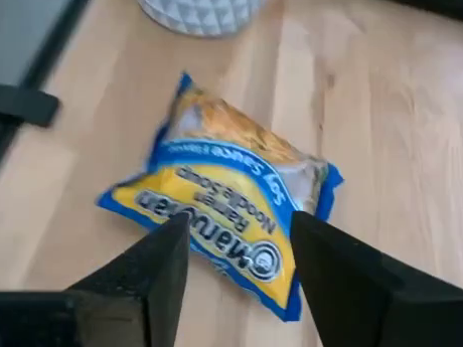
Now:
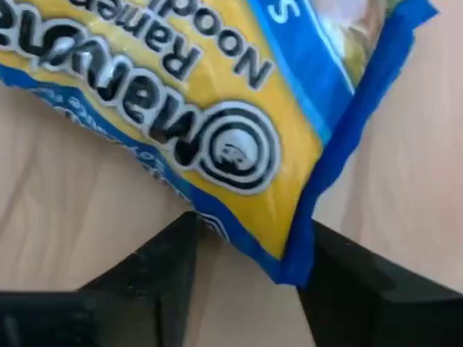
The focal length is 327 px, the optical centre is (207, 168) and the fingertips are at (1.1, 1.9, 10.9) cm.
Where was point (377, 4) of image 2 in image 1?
[316, 185]
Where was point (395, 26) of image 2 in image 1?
[325, 189]
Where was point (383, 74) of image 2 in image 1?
[323, 216]
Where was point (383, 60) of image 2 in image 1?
[322, 208]
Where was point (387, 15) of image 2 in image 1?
[321, 185]
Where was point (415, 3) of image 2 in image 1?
[332, 176]
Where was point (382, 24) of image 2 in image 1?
[319, 190]
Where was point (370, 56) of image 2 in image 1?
[315, 209]
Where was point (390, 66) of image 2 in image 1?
[325, 211]
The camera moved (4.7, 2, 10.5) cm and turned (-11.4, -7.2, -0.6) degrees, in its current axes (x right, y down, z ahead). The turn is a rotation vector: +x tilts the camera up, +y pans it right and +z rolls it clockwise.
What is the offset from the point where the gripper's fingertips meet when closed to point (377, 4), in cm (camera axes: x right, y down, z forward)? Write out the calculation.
Match in image 1: (316, 185)
Lens distortion: small
With the camera's turn undone = (316, 185) rotated by (11.4, 7.2, 0.6) degrees = (365, 120)
Shift in y = 120 − 4 = 116 px
Pixels from centre = 120 − 168 = -48 px
Depth = (focal length × move down − pixels from centre × move ahead) / shift = (327 × 2 − (-48) × 10.5) / 116 = (654 − (-504)) / 116 = 1158 / 116 = 10.0 cm
Right of the camera = (x − centre x) × depth / focal length = (377 − 207) × 10.0 / 327 = 5.2 cm
Down from the camera = (y − centre y) × depth / focal length = (4 − 168) × 10.0 / 327 = -5.0 cm
Offset = (right, down, depth) − fingertips = (5.2, -5.0, 10.0) − (1.1, 1.9, 10.9) = (4.1, -6.9, -0.9) cm
Between the fingers? no
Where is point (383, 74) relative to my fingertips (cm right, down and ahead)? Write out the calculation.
Match in image 1: (323, 216)
Lens distortion: small
With the camera's turn undone = (323, 216) rotated by (11.4, 7.2, 0.6) degrees = (370, 153)
Shift in y = 153 − 74 = 79 px
Pixels from centre = 153 − 168 = -15 px
Depth = (focal length × move down − pixels from centre × move ahead) / shift = (327 × 2 − (-15) × 10.5) / 79 = (654 − (-157.5)) / 79 = 811.5 / 79 = 10.3 cm
Right of the camera = (x − centre x) × depth / focal length = (383 − 207) × 10.3 / 327 = 5.5 cm
Down from the camera = (y − centre y) × depth / focal length = (74 − 168) × 10.3 / 327 = -3.0 cm
Offset = (right, down, depth) − fingertips = (5.5, -3.0, 10.3) − (1.1, 1.9, 10.9) = (4.4, -4.9, -0.6) cm
Between the fingers? no
